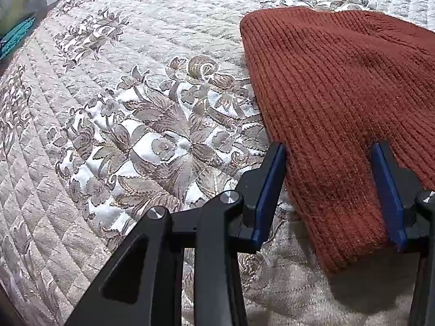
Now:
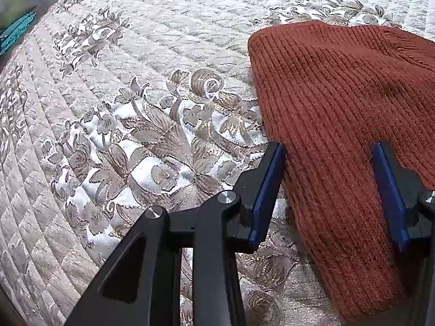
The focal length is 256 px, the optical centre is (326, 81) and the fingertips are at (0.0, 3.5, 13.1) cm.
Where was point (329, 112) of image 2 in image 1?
[313, 77]
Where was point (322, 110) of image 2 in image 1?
[307, 75]
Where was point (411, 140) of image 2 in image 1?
[389, 101]
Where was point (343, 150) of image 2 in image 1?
[326, 107]
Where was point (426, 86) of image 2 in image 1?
[403, 58]
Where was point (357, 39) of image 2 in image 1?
[340, 22]
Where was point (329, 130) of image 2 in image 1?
[313, 91]
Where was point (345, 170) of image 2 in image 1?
[328, 125]
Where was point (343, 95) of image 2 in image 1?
[325, 63]
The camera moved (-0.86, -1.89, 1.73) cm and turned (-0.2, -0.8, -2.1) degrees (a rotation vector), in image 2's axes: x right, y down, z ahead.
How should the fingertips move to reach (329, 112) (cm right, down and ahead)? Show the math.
Match in image 1: (313, 77)
Lens distortion: small
Corrected for the turn = (313, 77) rotated by (0.2, 0.8, 2.1) degrees = (317, 76)
Shift in y = 76 − 112 = -36 px
Pixels from centre = 76 − 81 = -5 px
Depth = (focal length × move down − pixels from centre × move ahead) / shift = (256 × (-1.89) − (-5) × 1.73) / (-36) = (-483.84 − (-8.65)) / (-36) = -475.19 / (-36) = 13.2 cm
Right of the camera = (x − centre x) × depth / focal length = (329 − 326) × 13.2 / 256 = 0.2 cm
Down from the camera = (y − centre y) × depth / focal length = (112 − 81) × 13.2 / 256 = 1.6 cm
From the fingertips = (right, down, depth) − fingertips = (0.2, 1.6, 13.2) − (0.0, 3.5, 13.1) = (0.2, -1.9, 0.1) cm
Would closing now pinch that exact spot? maybe
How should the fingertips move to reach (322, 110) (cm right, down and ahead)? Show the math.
Match in image 1: (307, 75)
Lens distortion: small
Corrected for the turn = (307, 75) rotated by (0.2, 0.8, 2.1) degrees = (311, 73)
Shift in y = 73 − 110 = -37 px
Pixels from centre = 73 − 81 = -8 px
Depth = (focal length × move down − pixels from centre × move ahead) / shift = (256 × (-1.89) − (-8) × 1.73) / (-37) = (-483.84 − (-13.84)) / (-37) = -470 / (-37) = 12.7 cm
Right of the camera = (x − centre x) × depth / focal length = (322 − 326) × 12.7 / 256 = -0.2 cm
Down from the camera = (y − centre y) × depth / focal length = (110 − 81) × 12.7 / 256 = 1.4 cm
From the fingertips = (right, down, depth) − fingertips = (-0.2, 1.4, 12.7) − (0.0, 3.5, 13.1) = (-0.2, -2.1, -0.4) cm
Would closing now pinch that exact spot? no
